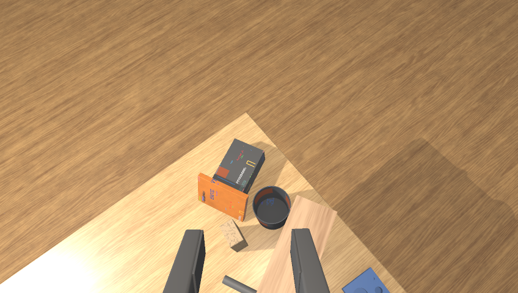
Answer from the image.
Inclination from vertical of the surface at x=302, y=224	90°
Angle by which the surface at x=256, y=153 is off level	0°
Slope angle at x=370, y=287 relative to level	0°
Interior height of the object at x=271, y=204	2.9 in
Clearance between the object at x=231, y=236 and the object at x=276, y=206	1.5 in
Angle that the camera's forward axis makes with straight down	24°
